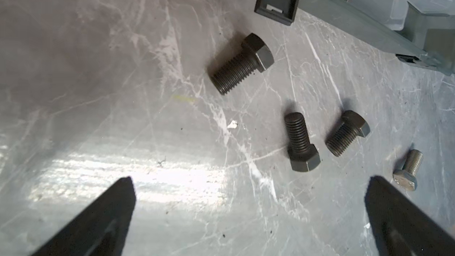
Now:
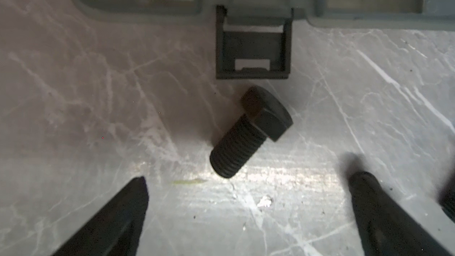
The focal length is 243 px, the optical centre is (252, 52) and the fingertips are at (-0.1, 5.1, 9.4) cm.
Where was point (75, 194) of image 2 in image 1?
[82, 90]
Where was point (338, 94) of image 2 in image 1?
[290, 57]
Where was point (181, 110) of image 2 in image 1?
[193, 39]
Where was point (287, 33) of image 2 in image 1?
out of view
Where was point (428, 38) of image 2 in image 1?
[337, 37]
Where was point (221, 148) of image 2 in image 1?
[222, 69]
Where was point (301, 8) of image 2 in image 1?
out of view
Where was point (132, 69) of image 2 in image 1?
out of view
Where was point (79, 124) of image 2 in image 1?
[106, 26]
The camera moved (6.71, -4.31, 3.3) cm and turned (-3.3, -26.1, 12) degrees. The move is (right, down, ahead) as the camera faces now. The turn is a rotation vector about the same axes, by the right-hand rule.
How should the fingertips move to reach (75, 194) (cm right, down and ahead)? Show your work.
Same point in image 1: (82, 90)
Lens distortion: small
With the camera's turn undone = (82, 90) rotated by (3.3, 26.1, -12) degrees = (222, 89)
Shift in x = 222 - 75 = 147 px
Pixels from centre = 222 - 252 = -30 px
Depth = (focal length × move right - pixels from centre × move ahead) / shift = (243 × 6.71 - (-30) × 3.3) / 147 = (1630.53 - (-99)) / 147 = 1729.53 / 147 = 11.8 cm
Right of the camera ≈ -8.6 cm
Down from the camera ≈ 6.5 cm
From the fingertips = (right, down, depth) - fingertips = (-8.6, 6.5, 11.8) - (-0.1, 5.1, 9.4) = (-8.5, 1.4, 2.4) cm
Between the fingers? no
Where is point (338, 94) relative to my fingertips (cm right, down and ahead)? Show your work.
Same point in image 1: (290, 57)
Lens distortion: small
With the camera's turn undone = (290, 57) rotated by (3.3, 26.1, -12) degrees = (420, 19)
Shift in x = 420 - 338 = 82 px
Pixels from centre = 420 - 252 = 168 px
Depth = (focal length × move right - pixels from centre × move ahead) / shift = (243 × 6.71 - 168 × 3.3) / 82 = (1630.53 - 554.4) / 82 = 1076.13 / 82 = 13.1 cm
Right of the camera ≈ 4.7 cm
Down from the camera ≈ 2.1 cm
From the fingertips = (right, down, depth) - fingertips = (4.7, 2.1, 13.1) - (-0.1, 5.1, 9.4) = (4.8, -3.0, 3.7) cm
Between the fingers? no
